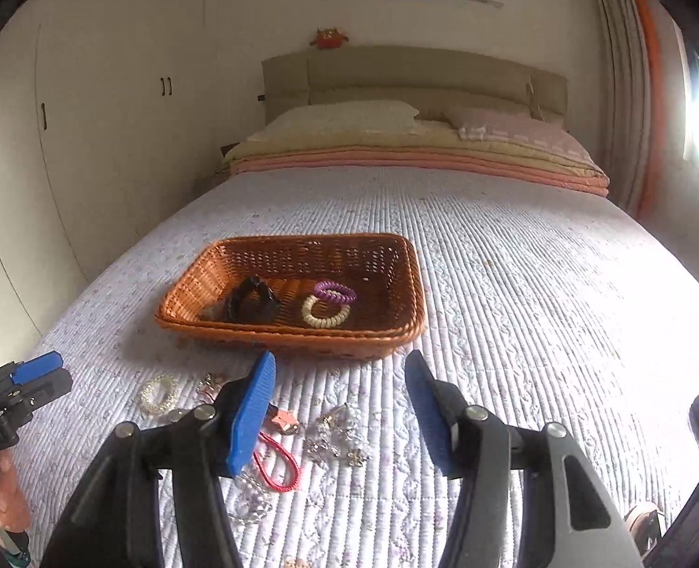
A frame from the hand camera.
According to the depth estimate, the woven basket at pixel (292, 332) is 245 mm from the camera.
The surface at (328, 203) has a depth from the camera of 692 mm.
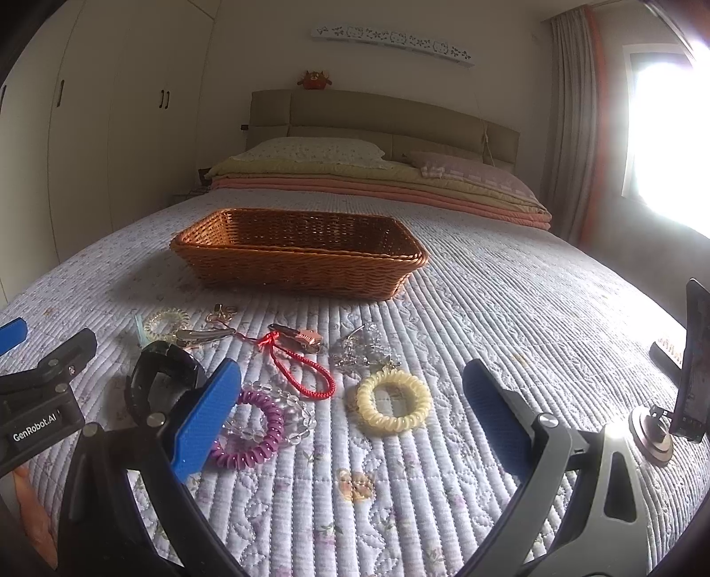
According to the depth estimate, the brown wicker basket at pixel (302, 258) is 253 mm from the camera.
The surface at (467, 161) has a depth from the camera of 1236 mm.
